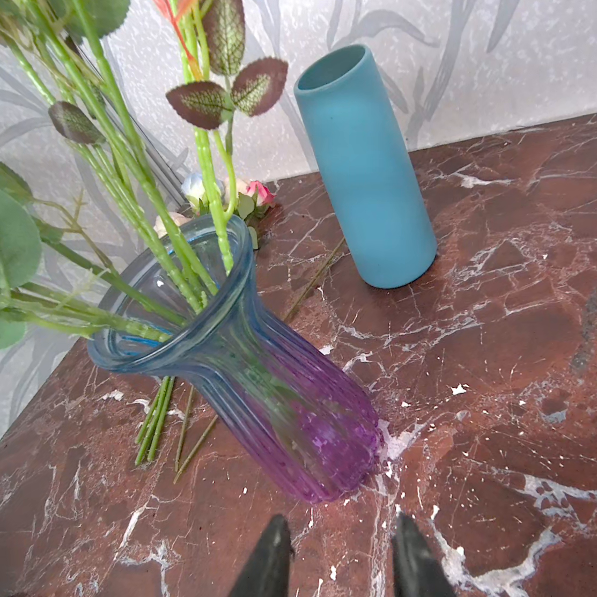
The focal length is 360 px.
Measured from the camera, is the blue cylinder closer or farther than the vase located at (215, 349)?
farther

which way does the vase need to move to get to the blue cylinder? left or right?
right

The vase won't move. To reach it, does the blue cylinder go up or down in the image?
down

